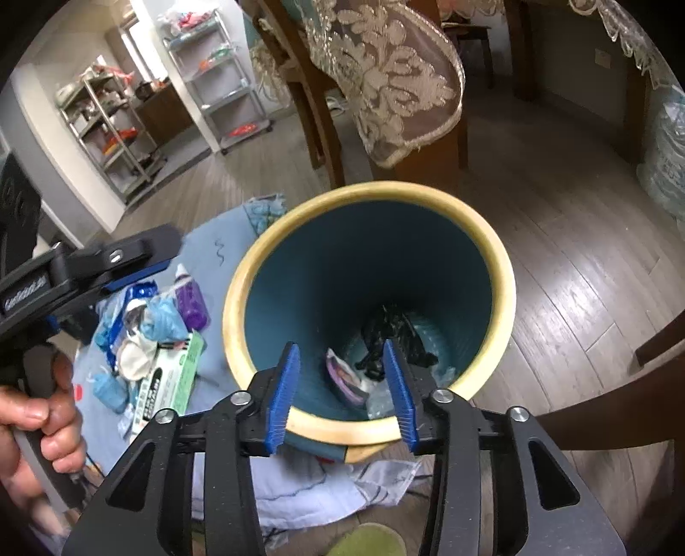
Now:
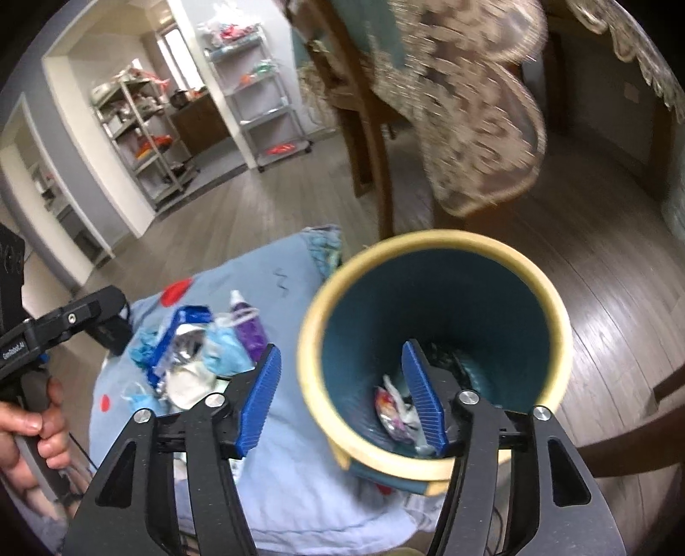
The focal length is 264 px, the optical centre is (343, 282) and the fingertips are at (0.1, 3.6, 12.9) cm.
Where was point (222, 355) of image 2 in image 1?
[155, 321]
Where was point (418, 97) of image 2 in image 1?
[331, 53]
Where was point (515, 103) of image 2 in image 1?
[424, 39]
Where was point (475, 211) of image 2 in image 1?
[402, 159]
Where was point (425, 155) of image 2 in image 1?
[349, 110]
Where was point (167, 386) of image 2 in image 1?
[120, 361]
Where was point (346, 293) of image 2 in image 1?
[271, 253]
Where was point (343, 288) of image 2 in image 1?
[268, 249]
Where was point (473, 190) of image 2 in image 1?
[395, 136]
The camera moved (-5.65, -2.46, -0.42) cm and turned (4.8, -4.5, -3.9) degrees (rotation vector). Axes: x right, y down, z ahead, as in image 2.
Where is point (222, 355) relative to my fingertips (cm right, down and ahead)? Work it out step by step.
Same point in image 1: (155, 321)
Lens distortion: too large to triangulate
Estimated depth ≈ 22.4 cm
Right of the camera ≈ -11.4 cm
Down from the camera ≈ 6.9 cm
From the fingertips = (right, down, depth) - fingertips = (-11.4, 6.9, 22.4) - (0.1, 3.6, 12.9) = (-11.5, 3.3, 9.5) cm
Between the fingers? no
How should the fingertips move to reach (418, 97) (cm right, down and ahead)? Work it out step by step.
Same point in image 1: (331, 53)
Lens distortion: too large to triangulate
Estimated depth ≈ 21.1 cm
Right of the camera ≈ 7.6 cm
Down from the camera ≈ -18.7 cm
From the fingertips = (right, down, depth) - fingertips = (7.6, -18.7, 21.1) - (0.1, 3.6, 12.9) = (7.5, -22.3, 8.2) cm
Between the fingers? no
